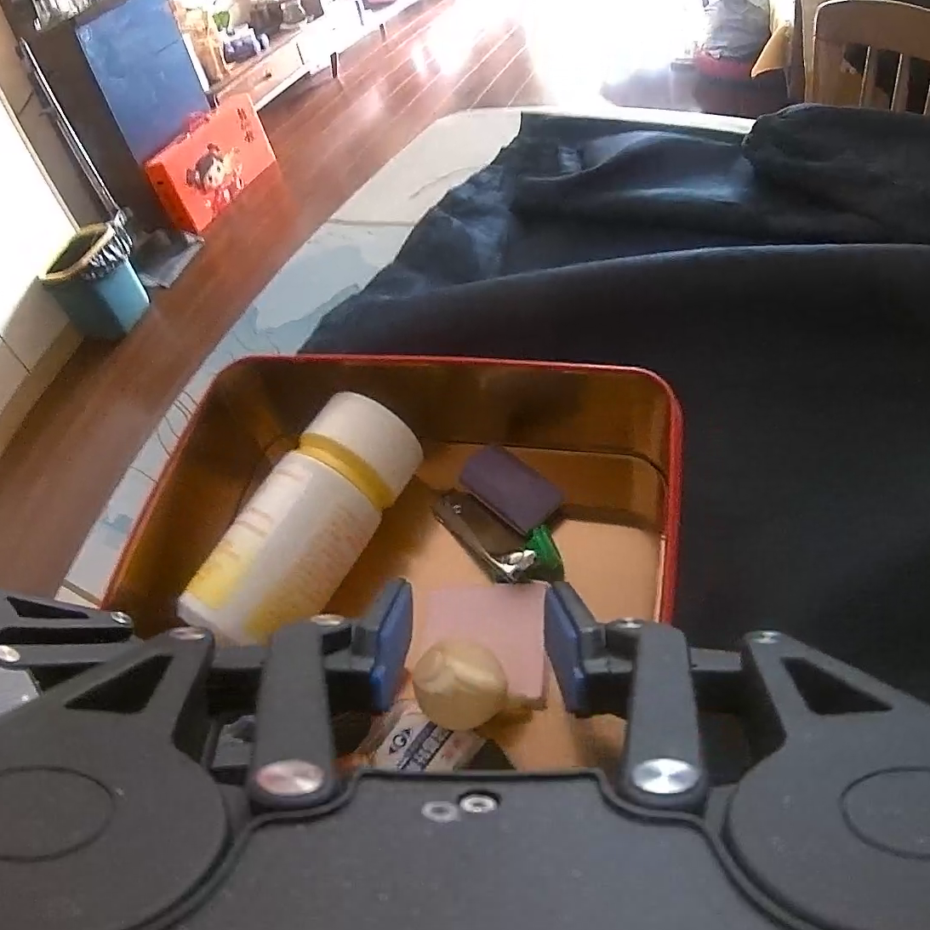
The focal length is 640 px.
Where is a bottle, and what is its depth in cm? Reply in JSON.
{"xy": [292, 544], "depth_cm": 21.1}
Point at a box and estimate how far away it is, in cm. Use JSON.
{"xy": [221, 153], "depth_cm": 194.2}
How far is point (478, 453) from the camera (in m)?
0.251
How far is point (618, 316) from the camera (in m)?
0.274
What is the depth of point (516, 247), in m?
0.364
